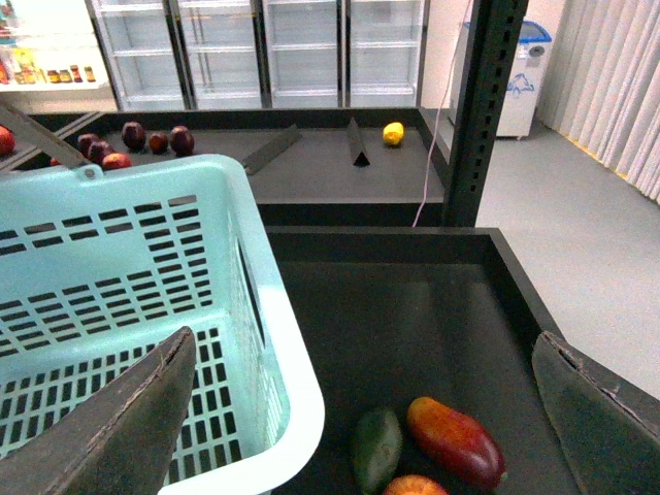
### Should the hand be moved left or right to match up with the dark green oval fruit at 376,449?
Pretty sure it's right.

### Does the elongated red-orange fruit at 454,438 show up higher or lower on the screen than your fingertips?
The elongated red-orange fruit at 454,438 is lower in the image.

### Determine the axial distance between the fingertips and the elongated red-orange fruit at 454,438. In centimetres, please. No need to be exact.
About 22cm, forward only.

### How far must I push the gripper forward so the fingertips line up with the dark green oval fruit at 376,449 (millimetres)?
Still 211mm.

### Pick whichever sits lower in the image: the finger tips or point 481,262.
In the image, the finger tips appear lower than point 481,262.

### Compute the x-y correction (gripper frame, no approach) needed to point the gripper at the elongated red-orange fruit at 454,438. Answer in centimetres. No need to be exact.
To line the gripper up with the elongated red-orange fruit at 454,438 in its own frame, it should move 13cm right and 35cm down.

